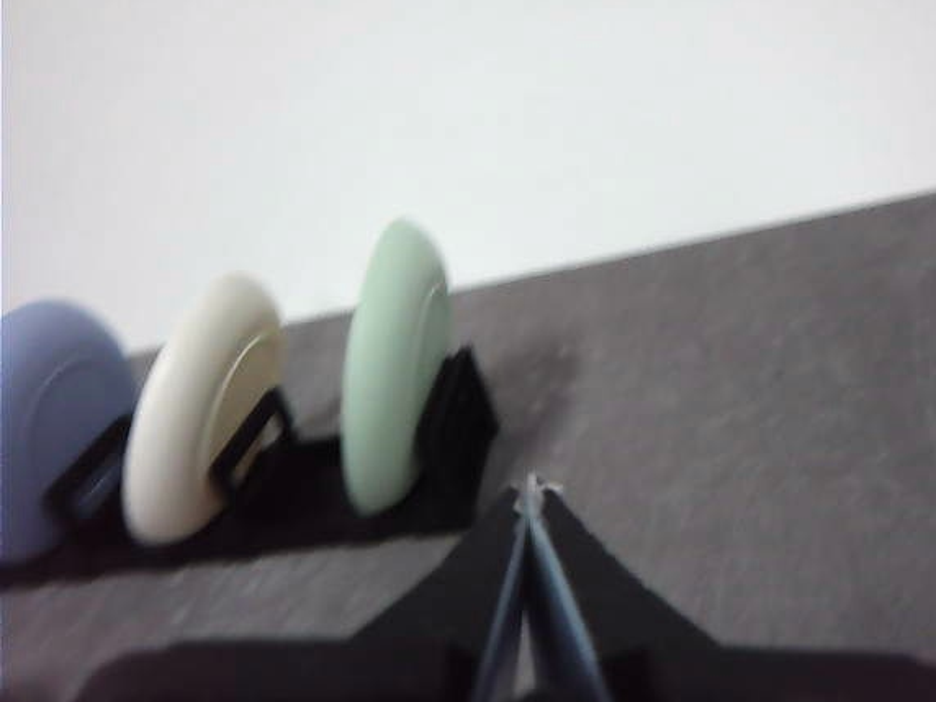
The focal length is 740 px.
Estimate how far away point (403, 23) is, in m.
0.700
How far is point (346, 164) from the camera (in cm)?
77.7
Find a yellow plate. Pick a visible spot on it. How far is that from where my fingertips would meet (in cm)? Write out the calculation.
Where the fingertips would meet: at (536, 501), depth ≈ 13.4 cm
Yellow plate: at (193, 408), depth ≈ 44.3 cm
Forward = object depth - fingertip depth = 44.3 - 13.4 = 30.9 cm
Right of the fingertips ≈ -20.5 cm
Down from the fingertips ≈ 0.3 cm
Total distance = sqrt(forward^2 + right^2 + down^2) = sqrt(30.9^2 + (-20.5)^2 + 0.3^2) = 37.1 cm
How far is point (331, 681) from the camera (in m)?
0.054
